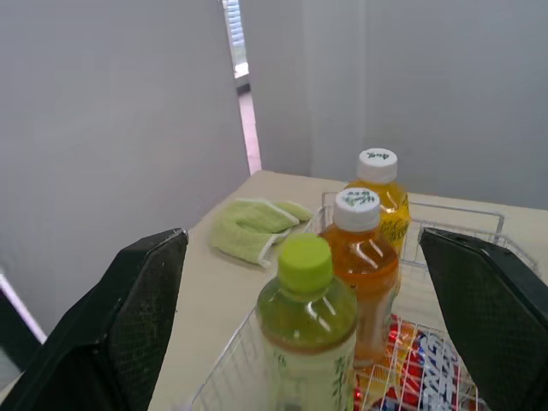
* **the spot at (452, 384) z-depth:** 31.7 cm
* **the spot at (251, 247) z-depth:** 58.3 cm
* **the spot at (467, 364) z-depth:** 7.8 cm
